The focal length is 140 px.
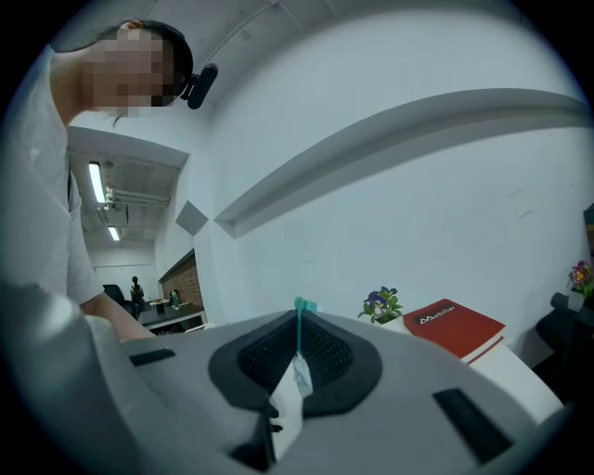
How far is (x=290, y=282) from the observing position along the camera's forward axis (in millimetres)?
748

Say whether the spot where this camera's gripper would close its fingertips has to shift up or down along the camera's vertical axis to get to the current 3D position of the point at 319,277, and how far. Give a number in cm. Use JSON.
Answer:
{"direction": "down", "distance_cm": 13.1}

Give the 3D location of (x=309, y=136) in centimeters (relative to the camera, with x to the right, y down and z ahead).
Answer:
(4.4, -43.9, 51.9)

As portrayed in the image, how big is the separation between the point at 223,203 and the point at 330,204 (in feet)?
2.273

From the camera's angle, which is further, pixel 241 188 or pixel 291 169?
pixel 241 188

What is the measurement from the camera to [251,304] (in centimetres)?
93.1

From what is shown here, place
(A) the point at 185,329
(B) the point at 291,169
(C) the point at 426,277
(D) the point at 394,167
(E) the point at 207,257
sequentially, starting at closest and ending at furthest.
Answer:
(C) the point at 426,277 → (D) the point at 394,167 → (B) the point at 291,169 → (E) the point at 207,257 → (A) the point at 185,329

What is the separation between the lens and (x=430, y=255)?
41.7cm

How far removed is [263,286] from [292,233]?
0.405 m

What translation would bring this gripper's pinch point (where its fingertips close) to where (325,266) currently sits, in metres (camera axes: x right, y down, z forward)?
(0.129, 0.074, 0.540)

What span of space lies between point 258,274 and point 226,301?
0.296 m

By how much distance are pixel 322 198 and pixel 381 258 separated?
377mm

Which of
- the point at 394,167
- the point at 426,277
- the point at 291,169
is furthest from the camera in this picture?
the point at 291,169

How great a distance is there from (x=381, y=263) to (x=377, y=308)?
9.13 inches

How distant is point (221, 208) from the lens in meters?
0.862

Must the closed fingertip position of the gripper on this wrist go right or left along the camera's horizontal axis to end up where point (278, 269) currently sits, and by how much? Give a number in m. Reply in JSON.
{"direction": "left", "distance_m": 0.110}

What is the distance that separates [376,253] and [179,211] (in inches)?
53.73

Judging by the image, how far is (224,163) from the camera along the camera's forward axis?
891 millimetres

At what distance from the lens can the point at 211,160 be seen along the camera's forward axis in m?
1.016

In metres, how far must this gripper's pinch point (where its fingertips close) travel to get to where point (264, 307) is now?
0.872

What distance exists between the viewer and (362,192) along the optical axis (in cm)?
55.8

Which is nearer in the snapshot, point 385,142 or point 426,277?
point 426,277

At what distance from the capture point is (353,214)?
581 millimetres

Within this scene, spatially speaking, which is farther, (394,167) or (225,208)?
(225,208)

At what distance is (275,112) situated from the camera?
640 mm

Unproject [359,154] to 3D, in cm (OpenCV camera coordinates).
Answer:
(27.7, -39.2, 55.7)

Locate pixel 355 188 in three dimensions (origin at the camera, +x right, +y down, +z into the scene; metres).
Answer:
(0.249, -0.224, 0.572)
